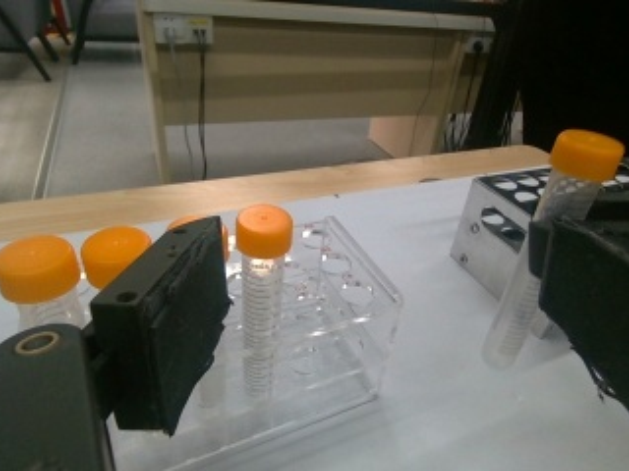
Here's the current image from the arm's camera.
Looking at this photo, is the metal rack at pixel (498, 210) or point (606, 30) farther from where the picture was taken? Tell me briefly. The more distant is point (606, 30).
Tell me how far into the scene point (400, 336) sits, measured from the camera. Measure in cm. Tell me briefly. Close to 27.7 centimetres.
How far into the scene is point (574, 263), counting from the camera, in cm? Tell me briefly. I'd say 9.1 centimetres.
How far are point (360, 373) and the metal rack at pixel (498, 210) from each other, in cm? Tell me briefly. Close to 16.3 centimetres.
Range to point (470, 234), in cm? Tell me briefly. 32.9 centimetres or so.
At what distance from the camera does point (360, 373) appear, in cm? Tell me briefly. 23.8 centimetres from the camera.
what's the gap in depth from point (425, 432) to point (103, 142)
Measure in cm. Tell me briefly. Point (103, 142) is farther by 192.0 centimetres.
